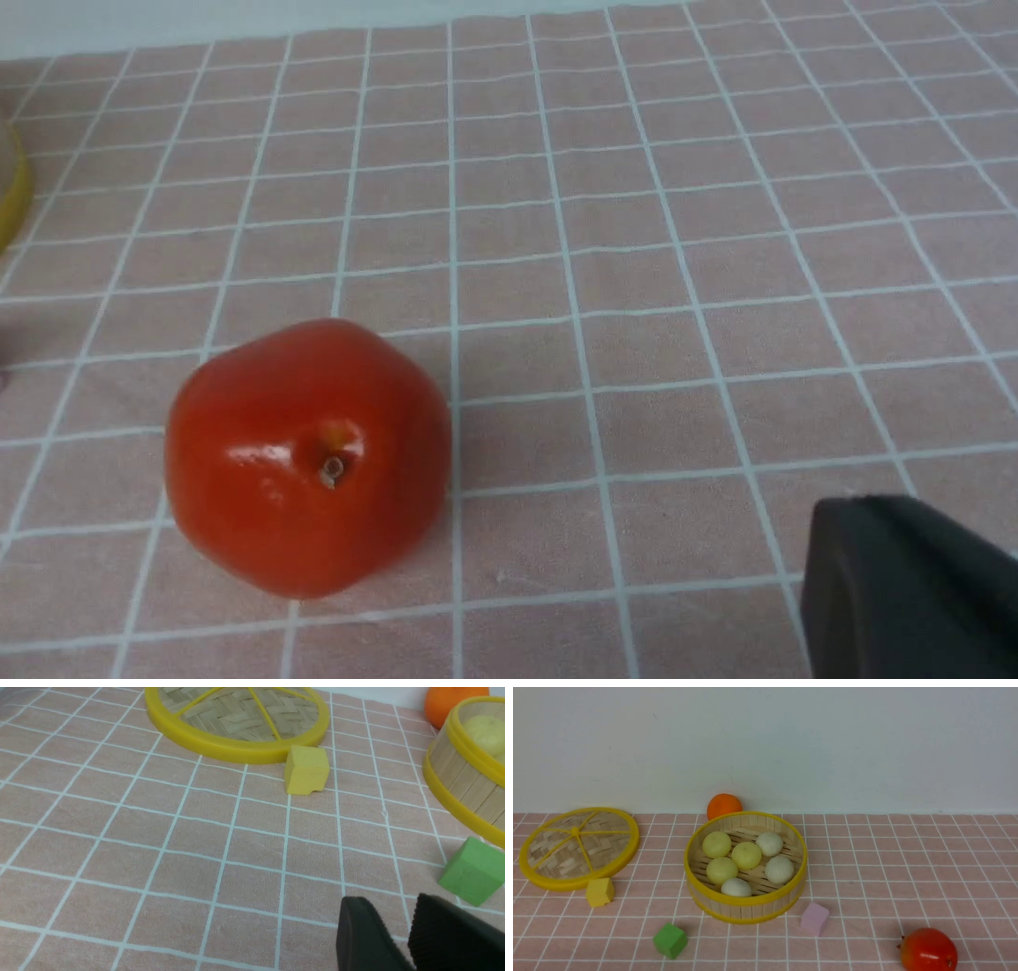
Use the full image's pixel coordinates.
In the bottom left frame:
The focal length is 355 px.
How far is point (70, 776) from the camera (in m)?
0.311
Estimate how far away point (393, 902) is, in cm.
27.7
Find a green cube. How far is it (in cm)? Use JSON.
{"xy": [473, 870], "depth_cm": 27.5}
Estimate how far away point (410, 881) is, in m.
0.296
